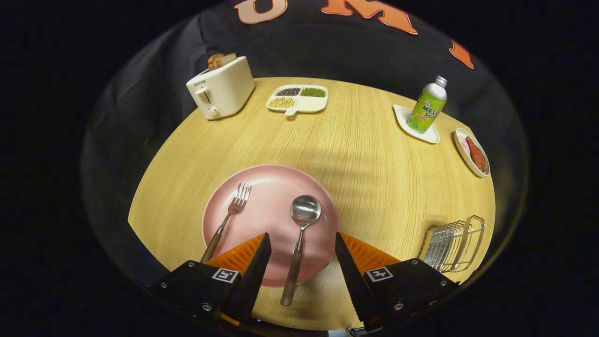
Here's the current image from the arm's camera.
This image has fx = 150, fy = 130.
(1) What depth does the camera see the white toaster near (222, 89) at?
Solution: about 11 inches
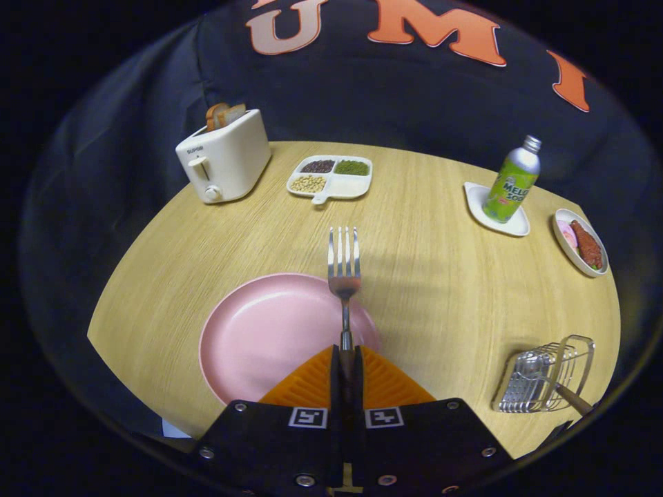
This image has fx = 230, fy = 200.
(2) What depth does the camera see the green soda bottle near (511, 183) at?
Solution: about 10 inches
